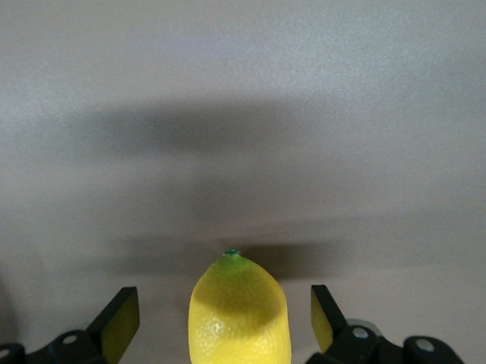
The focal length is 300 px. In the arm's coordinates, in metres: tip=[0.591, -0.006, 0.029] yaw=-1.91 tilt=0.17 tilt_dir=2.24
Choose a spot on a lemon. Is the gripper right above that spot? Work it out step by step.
Lemon: pixel (239, 315)
Going straight down, the gripper lands at: (225, 290)
Gap right in the image ≈ 0.011 m
Gap up in the image ≈ 0.003 m
Image right, in the arm's axes = (cos(yaw), sin(yaw)) = (cos(-1.91), sin(-1.91)) = (-0.333, -0.943)
Image up, in the arm's axes = (-sin(yaw), cos(yaw)) = (0.943, -0.333)
Move = gap right × image right + gap up × image up = 0.011 × (-0.333, -0.943) + 0.003 × (0.943, -0.333) = (-0.001, -0.011) m
Target = tip + move = (0.591, -0.006) + (-0.001, -0.011) = (0.590, -0.017) m
Length of the move = √((-0.001)² + (-0.011)²) = 0.011 m
Lined up (within 0.02 m)? 0.011 < 0.02, so yes
